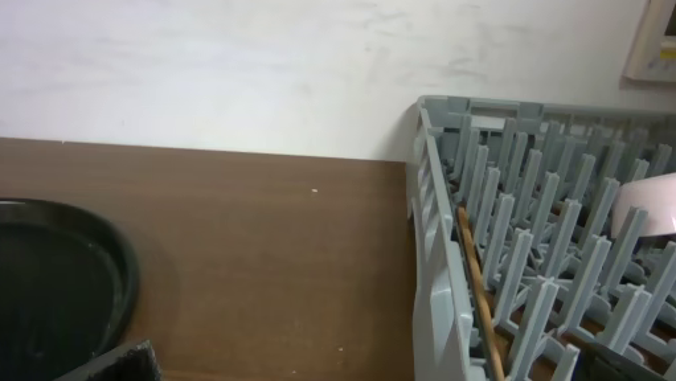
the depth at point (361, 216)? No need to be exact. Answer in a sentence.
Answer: From the viewpoint of this photo, point (361, 216) is 0.49 m away.
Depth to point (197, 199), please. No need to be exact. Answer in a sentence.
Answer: Measured from the camera, point (197, 199) is 0.51 m away.
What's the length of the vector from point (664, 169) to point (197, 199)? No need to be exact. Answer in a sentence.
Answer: The direct distance between point (664, 169) and point (197, 199) works out to 0.57 m.
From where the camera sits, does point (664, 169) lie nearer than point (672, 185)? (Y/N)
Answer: N
